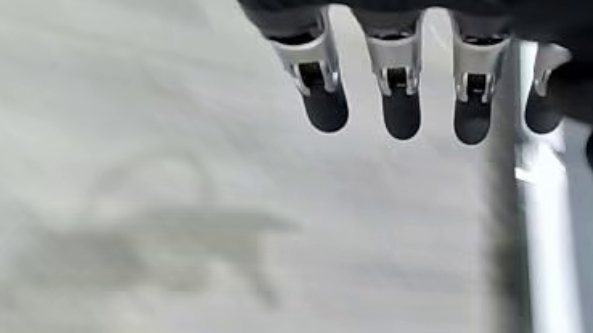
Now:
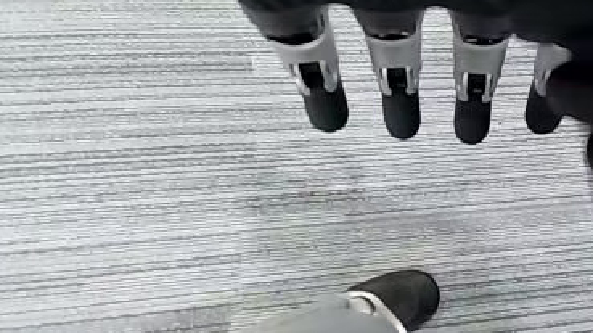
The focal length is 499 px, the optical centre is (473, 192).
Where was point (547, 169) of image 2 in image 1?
[445, 183]
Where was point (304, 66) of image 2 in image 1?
on the gripper
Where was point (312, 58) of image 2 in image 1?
on the gripper
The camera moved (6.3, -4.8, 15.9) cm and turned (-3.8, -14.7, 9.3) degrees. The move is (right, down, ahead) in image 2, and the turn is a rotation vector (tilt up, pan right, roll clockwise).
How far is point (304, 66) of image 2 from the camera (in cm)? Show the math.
Match in image 1: it moves with the camera, so can't triangulate
Depth by eye ≈ 14.1 cm
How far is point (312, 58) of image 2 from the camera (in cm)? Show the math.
Match in image 1: it moves with the camera, so can't triangulate
Depth by eye ≈ 13.6 cm
